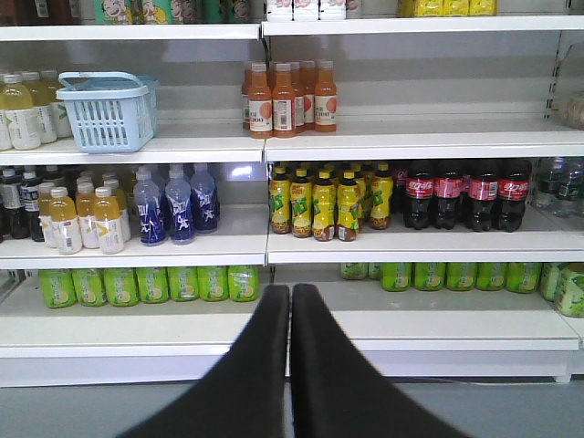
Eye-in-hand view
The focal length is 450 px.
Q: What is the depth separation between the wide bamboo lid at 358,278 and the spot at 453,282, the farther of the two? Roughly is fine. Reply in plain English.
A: This photo doesn't show any wide bamboo lid.
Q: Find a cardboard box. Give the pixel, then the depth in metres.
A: I don't see a cardboard box.
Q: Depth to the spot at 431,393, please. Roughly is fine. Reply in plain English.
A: The estimated depth of the spot at 431,393 from the camera is 1.3 m.
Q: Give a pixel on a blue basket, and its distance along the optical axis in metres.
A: 106,113, 1.1 m
